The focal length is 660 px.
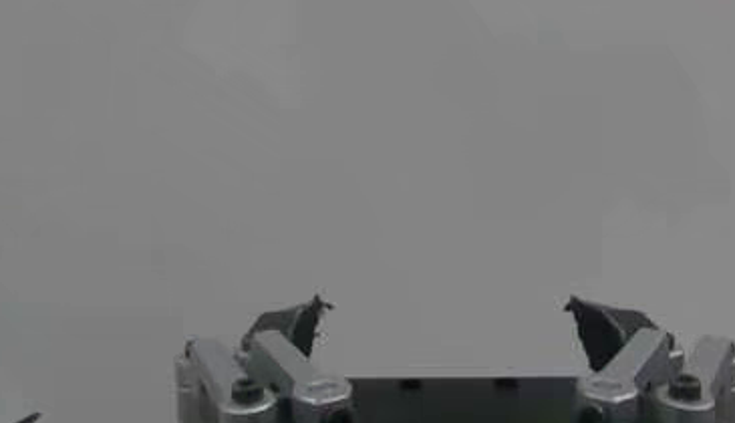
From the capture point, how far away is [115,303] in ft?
2.239

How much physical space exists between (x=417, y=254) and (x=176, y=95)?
27.7cm

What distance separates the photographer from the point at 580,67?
59.7 centimetres

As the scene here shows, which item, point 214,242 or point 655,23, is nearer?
point 655,23

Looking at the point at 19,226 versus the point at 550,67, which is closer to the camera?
the point at 550,67

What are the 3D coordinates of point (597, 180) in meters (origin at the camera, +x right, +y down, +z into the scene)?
(0.218, -0.030, 0.615)

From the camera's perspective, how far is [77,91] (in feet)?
2.134

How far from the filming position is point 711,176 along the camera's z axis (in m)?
0.603

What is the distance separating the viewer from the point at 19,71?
2.144ft

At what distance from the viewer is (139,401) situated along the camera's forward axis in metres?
0.697

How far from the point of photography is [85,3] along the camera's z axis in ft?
2.083

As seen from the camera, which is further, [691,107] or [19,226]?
[19,226]

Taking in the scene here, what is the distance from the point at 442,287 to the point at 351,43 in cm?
24.9

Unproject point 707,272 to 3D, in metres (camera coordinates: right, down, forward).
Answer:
(0.328, 0.059, 0.620)

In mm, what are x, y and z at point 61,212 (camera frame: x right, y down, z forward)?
(-300, 0, 673)

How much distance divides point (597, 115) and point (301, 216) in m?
0.297

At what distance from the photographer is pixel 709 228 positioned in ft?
2.008

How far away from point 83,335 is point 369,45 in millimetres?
406

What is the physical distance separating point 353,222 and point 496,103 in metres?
0.177

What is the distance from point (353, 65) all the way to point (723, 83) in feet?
1.137

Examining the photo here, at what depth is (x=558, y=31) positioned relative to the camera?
23.36 inches
